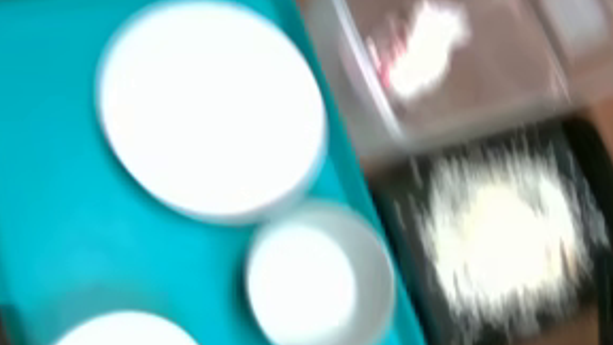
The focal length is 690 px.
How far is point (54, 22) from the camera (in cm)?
56.1
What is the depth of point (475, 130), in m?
0.644
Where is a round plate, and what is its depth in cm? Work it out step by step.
Pixel: (207, 88)
Edge pixels: (156, 4), (265, 212)
Apparent size = √((265 − 156)² + (212 − 4)²) = 235 px
Real size ≈ 19.4 cm
Depth = focal length × real size ÷ apparent size = 690 × 19.4 ÷ 235 = 57.0 cm
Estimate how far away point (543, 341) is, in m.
0.633
